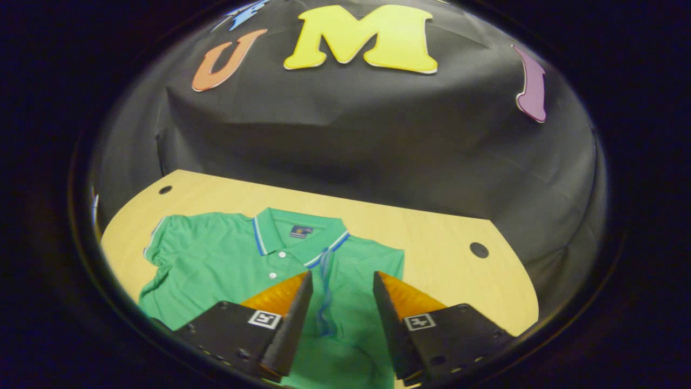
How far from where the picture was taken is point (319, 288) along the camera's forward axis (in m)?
0.186

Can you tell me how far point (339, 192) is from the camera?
44.3 centimetres

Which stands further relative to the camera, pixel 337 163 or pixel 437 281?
pixel 337 163

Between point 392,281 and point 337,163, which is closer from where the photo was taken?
point 392,281

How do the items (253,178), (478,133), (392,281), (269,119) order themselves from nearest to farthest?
(392,281), (478,133), (269,119), (253,178)

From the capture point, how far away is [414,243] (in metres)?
0.293

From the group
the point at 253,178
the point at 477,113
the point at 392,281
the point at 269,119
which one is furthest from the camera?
the point at 253,178

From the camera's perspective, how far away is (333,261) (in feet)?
0.759

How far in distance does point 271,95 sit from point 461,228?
1.897 ft

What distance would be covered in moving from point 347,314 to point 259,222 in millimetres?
216

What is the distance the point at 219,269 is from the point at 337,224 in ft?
0.716

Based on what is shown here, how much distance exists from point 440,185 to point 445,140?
4.93 inches

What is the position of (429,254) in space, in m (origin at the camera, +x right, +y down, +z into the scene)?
(0.148, 0.110, 0.269)

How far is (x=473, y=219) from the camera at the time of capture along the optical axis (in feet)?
1.255

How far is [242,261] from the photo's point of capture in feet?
0.652

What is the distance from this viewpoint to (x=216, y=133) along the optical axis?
14.79 inches

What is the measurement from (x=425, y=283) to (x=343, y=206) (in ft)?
0.813

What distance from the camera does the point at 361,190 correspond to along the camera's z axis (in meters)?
0.428

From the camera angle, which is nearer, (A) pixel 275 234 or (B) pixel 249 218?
(A) pixel 275 234

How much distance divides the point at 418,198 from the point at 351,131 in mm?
243

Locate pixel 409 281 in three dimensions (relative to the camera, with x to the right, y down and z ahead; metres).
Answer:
(0.092, 0.137, 0.216)

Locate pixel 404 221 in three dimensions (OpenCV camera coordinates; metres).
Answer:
(0.123, 0.052, 0.353)

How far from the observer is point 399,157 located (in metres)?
0.357
